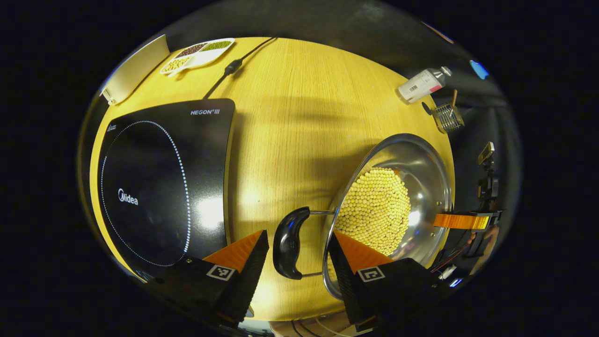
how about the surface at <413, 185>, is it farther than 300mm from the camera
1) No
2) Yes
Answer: 1) No
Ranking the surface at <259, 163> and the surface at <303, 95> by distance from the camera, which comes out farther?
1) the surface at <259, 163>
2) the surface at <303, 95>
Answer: 2) the surface at <303, 95>
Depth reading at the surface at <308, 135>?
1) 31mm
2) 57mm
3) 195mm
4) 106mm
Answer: 3) 195mm
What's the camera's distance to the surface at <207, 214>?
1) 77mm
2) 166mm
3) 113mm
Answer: 3) 113mm
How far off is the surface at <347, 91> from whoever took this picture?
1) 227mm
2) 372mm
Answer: 1) 227mm
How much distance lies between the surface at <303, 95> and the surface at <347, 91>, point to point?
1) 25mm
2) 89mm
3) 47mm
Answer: 2) 89mm
